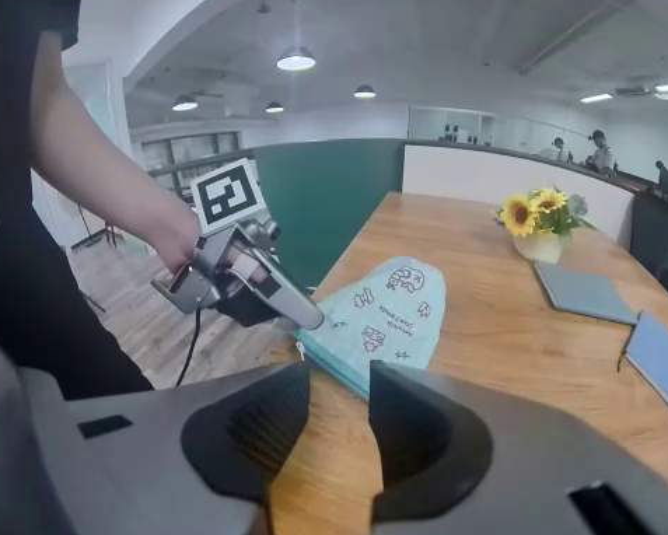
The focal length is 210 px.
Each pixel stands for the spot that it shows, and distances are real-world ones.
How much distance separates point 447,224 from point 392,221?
0.161 metres

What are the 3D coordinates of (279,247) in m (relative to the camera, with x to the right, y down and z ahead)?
(-0.323, -0.118, 1.225)

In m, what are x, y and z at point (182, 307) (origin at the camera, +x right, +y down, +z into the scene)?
(-0.155, 0.042, 0.191)

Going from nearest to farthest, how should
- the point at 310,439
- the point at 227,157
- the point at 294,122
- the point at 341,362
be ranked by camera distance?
the point at 310,439 → the point at 341,362 → the point at 227,157 → the point at 294,122

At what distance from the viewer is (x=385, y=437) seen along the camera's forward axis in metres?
0.089

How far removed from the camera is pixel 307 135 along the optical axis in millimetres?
4697

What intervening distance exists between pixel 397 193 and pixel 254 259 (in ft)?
2.570

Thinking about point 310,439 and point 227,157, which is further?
point 227,157

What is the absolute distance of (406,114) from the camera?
3.941 m

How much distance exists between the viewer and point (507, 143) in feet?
12.176

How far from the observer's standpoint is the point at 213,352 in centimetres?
108.4

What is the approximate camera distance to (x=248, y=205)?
184 mm

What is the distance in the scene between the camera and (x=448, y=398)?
6.3cm

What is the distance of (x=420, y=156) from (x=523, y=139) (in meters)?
5.604

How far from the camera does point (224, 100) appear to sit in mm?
3685

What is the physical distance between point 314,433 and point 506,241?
0.595 metres

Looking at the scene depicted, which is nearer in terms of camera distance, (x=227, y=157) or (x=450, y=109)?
(x=227, y=157)

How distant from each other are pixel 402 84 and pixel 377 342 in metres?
5.353

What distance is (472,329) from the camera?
258mm

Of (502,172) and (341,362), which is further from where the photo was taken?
(502,172)

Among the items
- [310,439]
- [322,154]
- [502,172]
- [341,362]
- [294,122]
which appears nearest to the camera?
[310,439]

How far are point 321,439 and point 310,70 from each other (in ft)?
18.341

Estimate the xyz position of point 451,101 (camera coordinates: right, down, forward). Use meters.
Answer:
(2.590, -3.653, 3.520)
